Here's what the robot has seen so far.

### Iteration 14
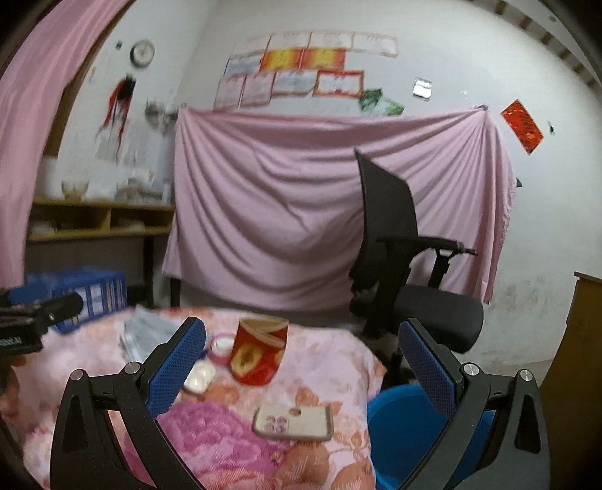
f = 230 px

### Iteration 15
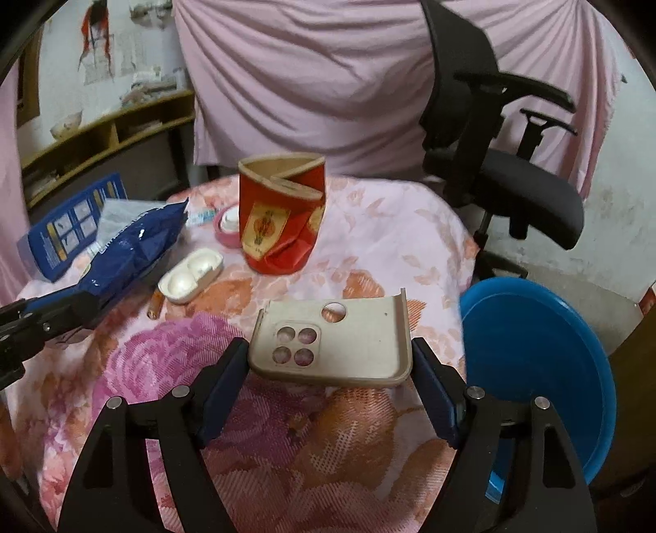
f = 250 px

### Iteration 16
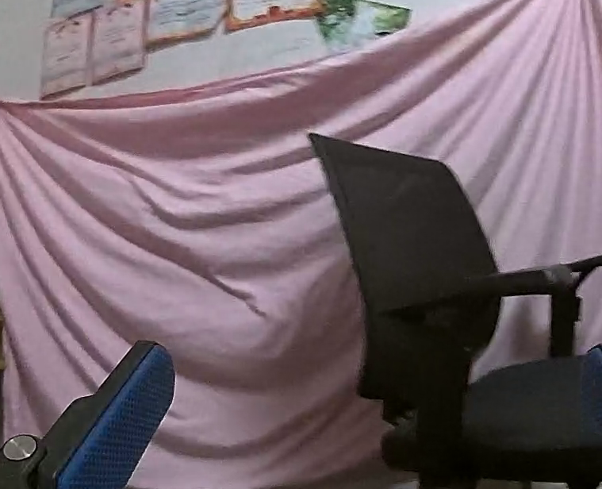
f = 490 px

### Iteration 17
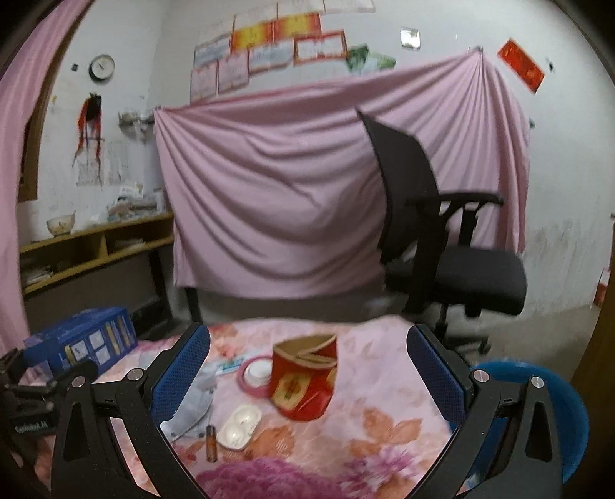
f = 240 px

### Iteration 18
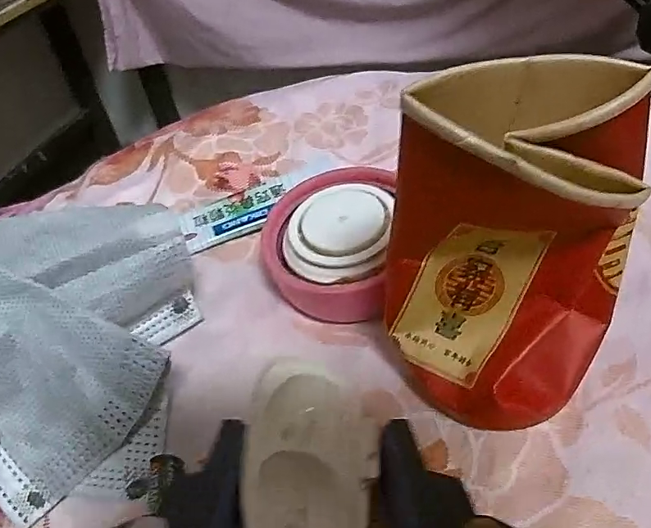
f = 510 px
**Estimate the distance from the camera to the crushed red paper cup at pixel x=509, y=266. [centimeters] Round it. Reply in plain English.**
Close to 12 cm.

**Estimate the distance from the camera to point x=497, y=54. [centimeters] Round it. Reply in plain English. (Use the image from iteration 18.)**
85 cm or so.

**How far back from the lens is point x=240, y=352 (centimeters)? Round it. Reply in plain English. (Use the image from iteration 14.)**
That's 26 cm.

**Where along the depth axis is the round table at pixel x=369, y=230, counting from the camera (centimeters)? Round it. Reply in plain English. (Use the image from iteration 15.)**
21 cm from the camera.

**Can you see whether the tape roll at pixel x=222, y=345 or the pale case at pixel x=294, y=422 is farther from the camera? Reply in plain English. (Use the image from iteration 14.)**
The tape roll sits farther back.

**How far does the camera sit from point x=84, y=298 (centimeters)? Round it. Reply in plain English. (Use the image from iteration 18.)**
Roughly 13 cm from the viewpoint.

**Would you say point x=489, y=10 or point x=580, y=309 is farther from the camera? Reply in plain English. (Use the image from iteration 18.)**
Looks like point x=489, y=10.

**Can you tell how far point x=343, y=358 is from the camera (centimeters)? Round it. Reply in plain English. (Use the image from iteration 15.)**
I'd say 11 cm.

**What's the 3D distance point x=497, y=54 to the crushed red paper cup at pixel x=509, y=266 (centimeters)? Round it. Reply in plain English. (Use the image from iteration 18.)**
It's about 87 cm.

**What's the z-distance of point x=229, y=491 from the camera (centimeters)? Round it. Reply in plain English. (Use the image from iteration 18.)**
9 cm, roughly.

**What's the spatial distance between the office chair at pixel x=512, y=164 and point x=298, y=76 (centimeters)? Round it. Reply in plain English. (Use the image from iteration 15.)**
The distance is about 81 cm.

